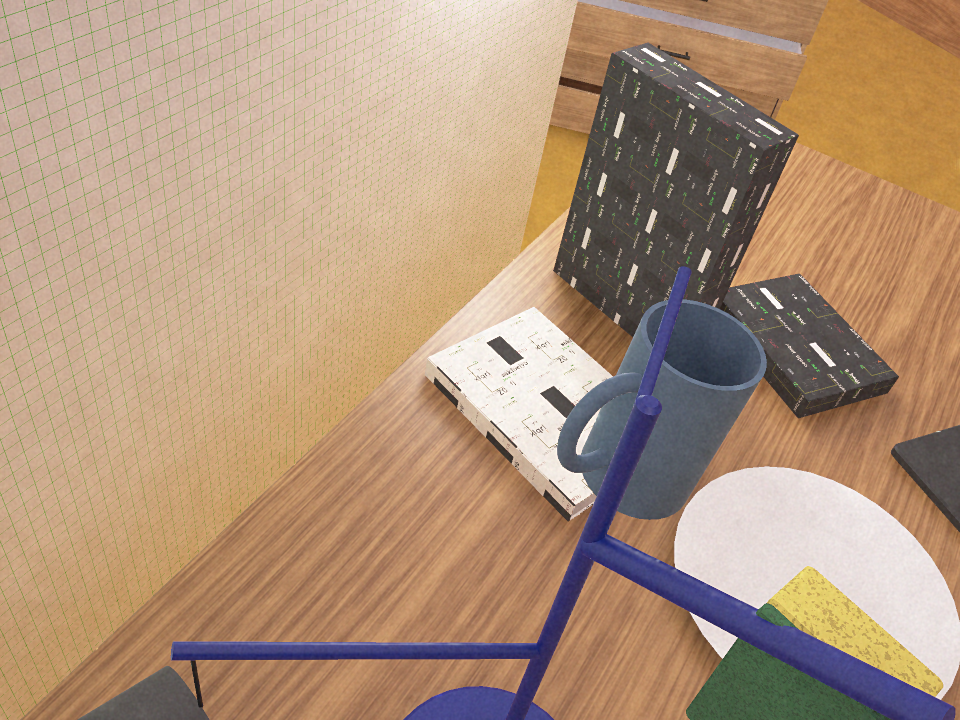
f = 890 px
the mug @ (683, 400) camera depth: 0.433m
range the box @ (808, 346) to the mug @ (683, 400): 0.606m
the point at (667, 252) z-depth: 0.900m
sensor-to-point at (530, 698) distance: 0.503m
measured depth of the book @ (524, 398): 0.866m
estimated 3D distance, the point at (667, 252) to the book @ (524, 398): 0.209m
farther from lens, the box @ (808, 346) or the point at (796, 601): the box @ (808, 346)
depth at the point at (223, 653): 0.403m
